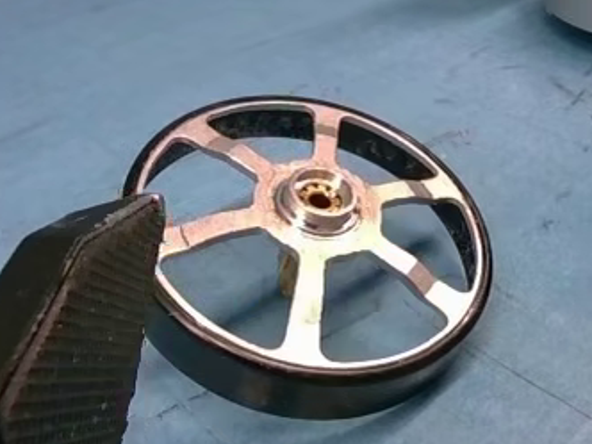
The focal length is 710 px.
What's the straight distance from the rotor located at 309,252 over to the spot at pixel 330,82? 13.2 centimeters
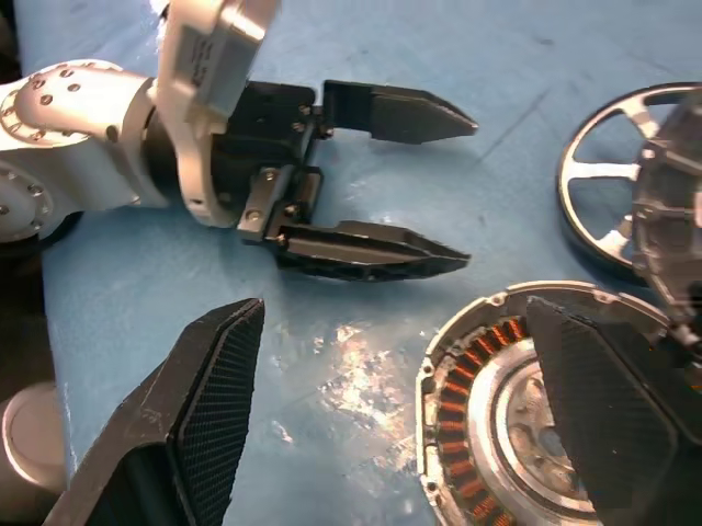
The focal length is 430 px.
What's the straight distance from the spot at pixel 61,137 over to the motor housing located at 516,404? 20.3 centimeters
